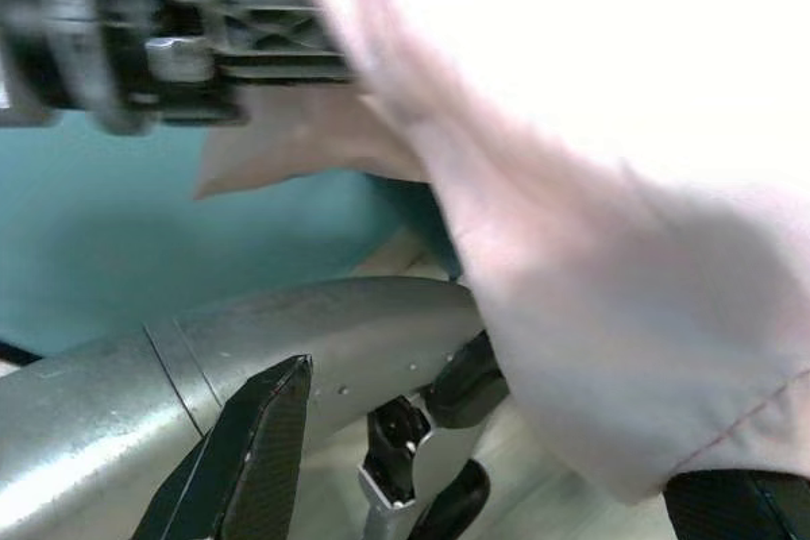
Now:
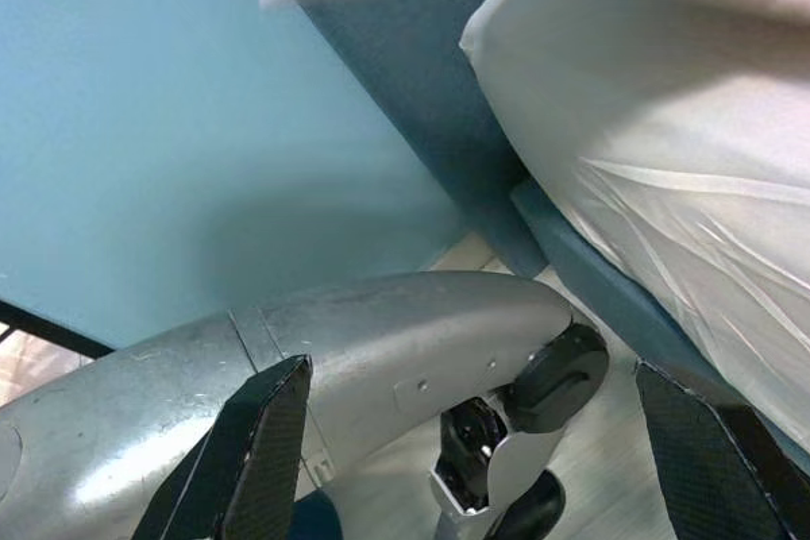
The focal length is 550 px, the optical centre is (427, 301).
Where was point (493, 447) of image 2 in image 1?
[417, 443]
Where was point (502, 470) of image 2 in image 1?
[427, 463]
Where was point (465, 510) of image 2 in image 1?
[392, 504]
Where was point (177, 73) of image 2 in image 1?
hidden
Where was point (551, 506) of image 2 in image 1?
[476, 495]
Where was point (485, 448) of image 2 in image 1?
[409, 444]
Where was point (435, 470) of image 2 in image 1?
[363, 466]
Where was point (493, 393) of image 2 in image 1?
[415, 392]
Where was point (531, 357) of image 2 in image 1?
[449, 358]
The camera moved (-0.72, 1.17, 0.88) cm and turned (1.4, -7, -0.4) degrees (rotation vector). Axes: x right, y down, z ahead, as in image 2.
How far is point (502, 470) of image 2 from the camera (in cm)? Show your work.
Match in image 1: (427, 463)
Lens distortion: small
Without the rotation = (427, 463) rotated by (-1.4, 7, 0.4) degrees = (494, 479)
Shift in y = 479 − 470 = 9 px, too small to triangulate
Depth by eye ≈ 41.8 cm
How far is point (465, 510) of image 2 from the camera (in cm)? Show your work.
Match in image 1: (392, 504)
Lens distortion: small
Without the rotation = (392, 504) rotated by (-1.4, 7, 0.4) degrees = (458, 519)
Shift in y = 519 − 510 = 9 px, too small to triangulate
Depth by eye ≈ 44.7 cm
